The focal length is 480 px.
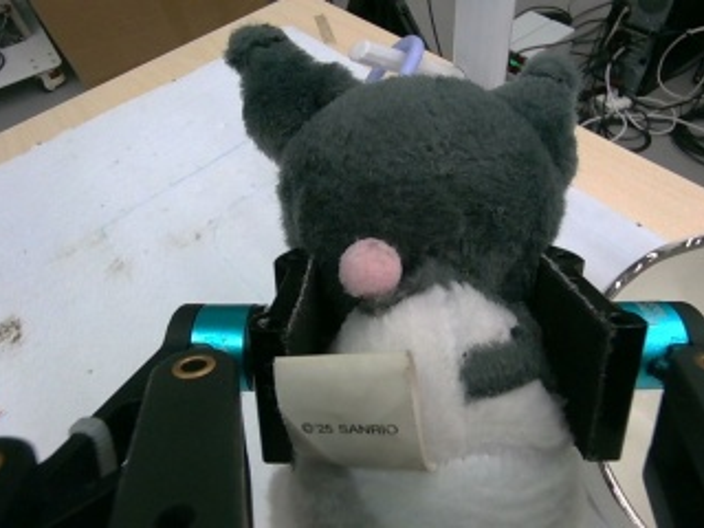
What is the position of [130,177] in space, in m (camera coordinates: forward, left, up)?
(0.378, 0.171, 0.067)

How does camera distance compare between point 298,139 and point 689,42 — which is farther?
point 689,42

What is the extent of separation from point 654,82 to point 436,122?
1.606 meters

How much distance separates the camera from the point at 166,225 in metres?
0.341

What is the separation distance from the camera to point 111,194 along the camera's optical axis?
0.369m

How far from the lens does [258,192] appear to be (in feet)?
1.148

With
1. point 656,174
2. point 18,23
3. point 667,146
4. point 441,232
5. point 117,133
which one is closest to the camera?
point 441,232

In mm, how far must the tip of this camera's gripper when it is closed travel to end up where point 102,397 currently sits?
226

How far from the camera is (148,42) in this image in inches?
66.37

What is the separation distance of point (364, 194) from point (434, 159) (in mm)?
11

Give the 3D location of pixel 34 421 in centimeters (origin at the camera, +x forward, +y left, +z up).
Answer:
(26.4, 17.1, -8.5)

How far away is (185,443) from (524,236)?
0.180ft

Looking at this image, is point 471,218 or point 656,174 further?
point 656,174

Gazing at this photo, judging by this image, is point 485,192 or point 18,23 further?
point 18,23

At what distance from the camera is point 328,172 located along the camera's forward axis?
7.2cm

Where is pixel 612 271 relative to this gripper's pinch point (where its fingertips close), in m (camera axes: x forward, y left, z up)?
(0.163, -0.140, 0.002)

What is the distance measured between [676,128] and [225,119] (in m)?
1.336

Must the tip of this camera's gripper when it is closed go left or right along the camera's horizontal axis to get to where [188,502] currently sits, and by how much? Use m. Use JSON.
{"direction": "left", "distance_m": 0.030}

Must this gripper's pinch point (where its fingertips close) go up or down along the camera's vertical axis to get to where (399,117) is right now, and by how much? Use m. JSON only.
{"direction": "up", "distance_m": 0.029}

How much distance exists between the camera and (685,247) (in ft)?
0.584

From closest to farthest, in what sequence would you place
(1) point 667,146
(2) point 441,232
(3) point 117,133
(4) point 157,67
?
(2) point 441,232 → (3) point 117,133 → (4) point 157,67 → (1) point 667,146

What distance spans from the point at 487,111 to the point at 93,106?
0.493 m

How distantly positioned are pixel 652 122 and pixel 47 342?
149.5cm

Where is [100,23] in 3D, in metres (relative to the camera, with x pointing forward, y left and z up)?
(1.588, 0.820, 0.787)

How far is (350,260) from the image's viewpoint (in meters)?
0.064

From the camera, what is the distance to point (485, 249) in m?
0.070

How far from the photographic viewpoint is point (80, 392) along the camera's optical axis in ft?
0.888
